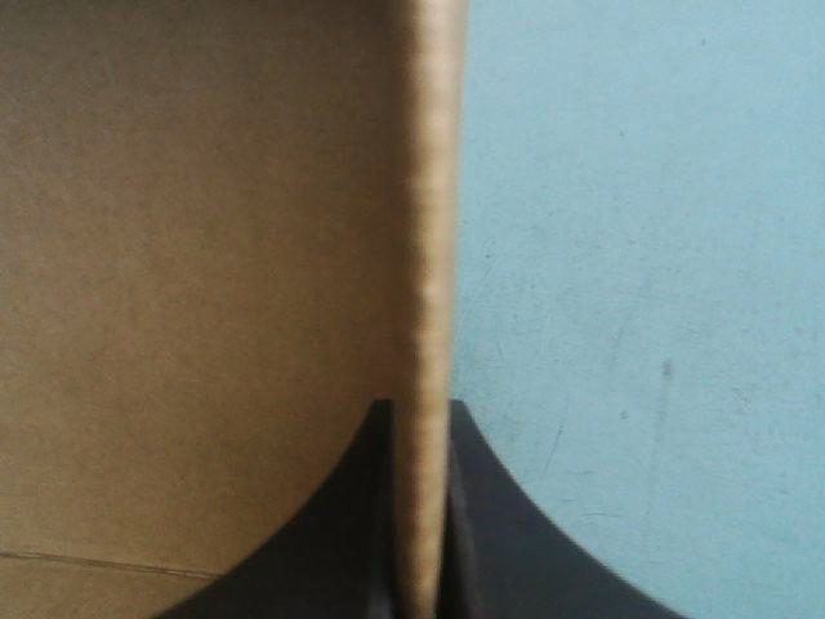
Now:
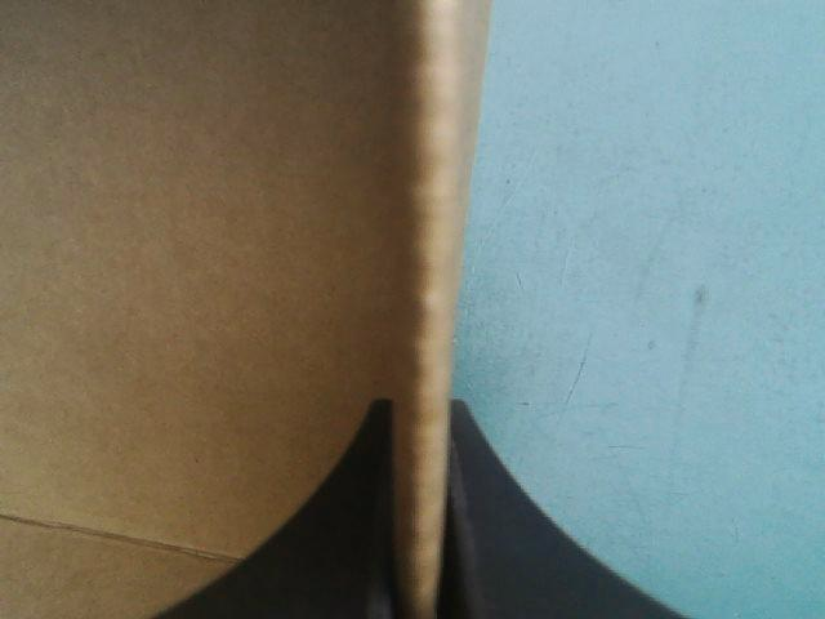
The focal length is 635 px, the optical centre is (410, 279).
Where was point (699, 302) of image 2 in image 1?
[667, 374]
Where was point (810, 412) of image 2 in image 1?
[774, 482]
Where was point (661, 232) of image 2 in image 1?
[631, 307]
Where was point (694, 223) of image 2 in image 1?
[660, 300]
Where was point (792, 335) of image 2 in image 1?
[754, 408]
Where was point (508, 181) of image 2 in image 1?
[488, 256]
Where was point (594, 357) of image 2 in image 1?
[570, 426]
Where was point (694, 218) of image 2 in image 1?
[660, 295]
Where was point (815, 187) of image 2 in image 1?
[770, 268]
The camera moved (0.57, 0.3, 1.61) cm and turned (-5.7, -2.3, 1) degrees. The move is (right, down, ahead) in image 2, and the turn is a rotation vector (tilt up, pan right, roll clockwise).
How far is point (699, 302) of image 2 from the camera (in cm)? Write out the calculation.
Match in image 1: (667, 374)
Lens distortion: small
With the camera's turn undone = (667, 374) rotated by (5.7, 2.3, -1) degrees = (696, 306)
Parallax in y = 306 - 302 = 4 px, too small to triangulate
Estimated depth ~ 33.8 cm
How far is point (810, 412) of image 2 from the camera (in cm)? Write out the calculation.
Match in image 1: (774, 482)
Lens distortion: small
With the camera's turn undone = (774, 482) rotated by (5.7, 2.3, -1) degrees = (802, 412)
Parallax in x = 802 - 810 = -8 px, too small to triangulate
Estimated depth ~ 33.0 cm
